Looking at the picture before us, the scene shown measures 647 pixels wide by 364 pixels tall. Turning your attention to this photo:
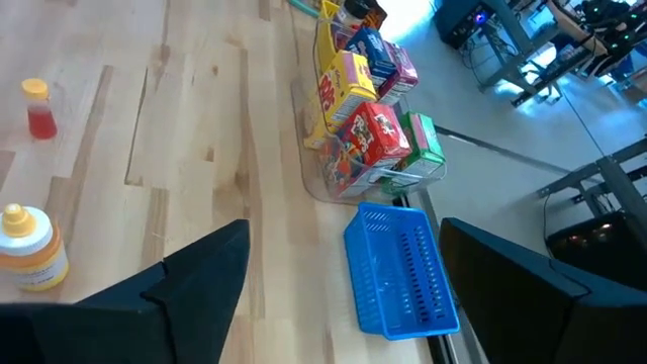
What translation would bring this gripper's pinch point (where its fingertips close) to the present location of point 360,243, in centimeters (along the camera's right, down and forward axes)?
(3.5, 5.6, 28.2)

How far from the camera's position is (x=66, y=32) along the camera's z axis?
1.245 feet

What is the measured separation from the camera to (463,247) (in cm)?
9.3

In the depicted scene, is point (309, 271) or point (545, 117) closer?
point (309, 271)

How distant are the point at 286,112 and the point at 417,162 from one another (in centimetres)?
21.0

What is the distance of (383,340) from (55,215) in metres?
0.36

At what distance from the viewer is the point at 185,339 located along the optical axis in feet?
0.22

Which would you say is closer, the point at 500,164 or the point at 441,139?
the point at 441,139

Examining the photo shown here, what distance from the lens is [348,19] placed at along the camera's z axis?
56.4 centimetres

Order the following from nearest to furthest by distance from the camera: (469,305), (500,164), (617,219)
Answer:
(469,305), (617,219), (500,164)

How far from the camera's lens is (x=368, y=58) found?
0.46 meters

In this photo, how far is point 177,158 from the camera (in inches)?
14.65

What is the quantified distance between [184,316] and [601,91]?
19.980ft

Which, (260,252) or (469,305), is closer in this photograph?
(469,305)

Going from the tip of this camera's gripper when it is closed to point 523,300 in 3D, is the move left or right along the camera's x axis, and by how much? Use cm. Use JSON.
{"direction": "right", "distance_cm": 3.3}

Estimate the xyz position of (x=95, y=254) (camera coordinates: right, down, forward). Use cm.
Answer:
(-20.0, 6.6, 28.9)

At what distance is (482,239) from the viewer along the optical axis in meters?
0.09

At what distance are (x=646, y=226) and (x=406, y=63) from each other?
2474 mm

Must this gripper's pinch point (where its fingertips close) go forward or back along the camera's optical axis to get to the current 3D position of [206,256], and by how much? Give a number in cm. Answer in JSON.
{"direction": "back", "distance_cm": 3.1}

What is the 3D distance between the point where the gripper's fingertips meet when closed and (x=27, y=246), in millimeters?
207

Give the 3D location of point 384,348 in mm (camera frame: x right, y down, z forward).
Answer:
(74, 197, 384)

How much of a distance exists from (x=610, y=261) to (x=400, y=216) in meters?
2.43

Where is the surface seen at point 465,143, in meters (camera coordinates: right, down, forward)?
(1.116, -0.288, 2.554)

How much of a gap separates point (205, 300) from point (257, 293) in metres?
0.29

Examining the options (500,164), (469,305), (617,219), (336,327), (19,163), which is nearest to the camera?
(469,305)

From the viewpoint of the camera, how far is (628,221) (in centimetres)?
204.1

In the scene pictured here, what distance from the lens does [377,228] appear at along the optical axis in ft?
1.49
